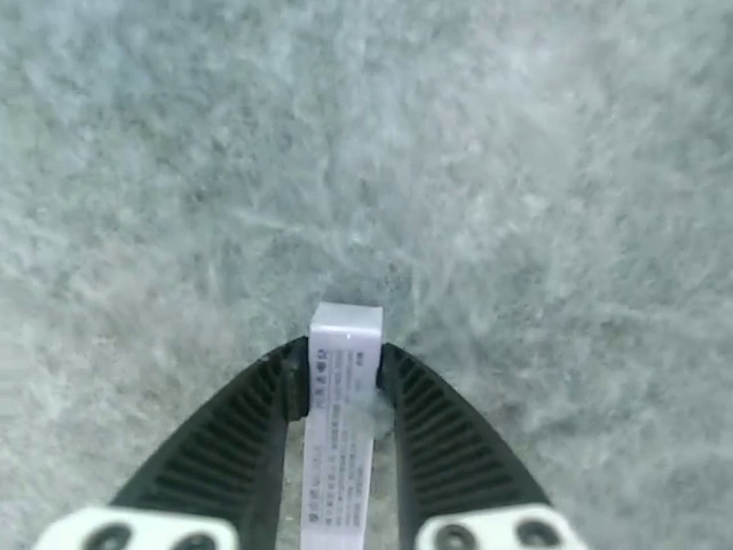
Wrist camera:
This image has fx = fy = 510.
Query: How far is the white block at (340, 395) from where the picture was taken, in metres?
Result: 0.120
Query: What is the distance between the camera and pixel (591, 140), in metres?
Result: 0.121
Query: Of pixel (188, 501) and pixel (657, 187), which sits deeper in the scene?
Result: pixel (657, 187)
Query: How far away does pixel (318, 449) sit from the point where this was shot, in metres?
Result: 0.125
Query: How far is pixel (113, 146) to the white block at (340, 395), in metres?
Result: 0.080
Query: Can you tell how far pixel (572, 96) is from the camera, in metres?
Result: 0.118
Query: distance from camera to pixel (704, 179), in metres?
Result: 0.122
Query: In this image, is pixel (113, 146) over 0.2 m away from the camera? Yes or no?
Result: No
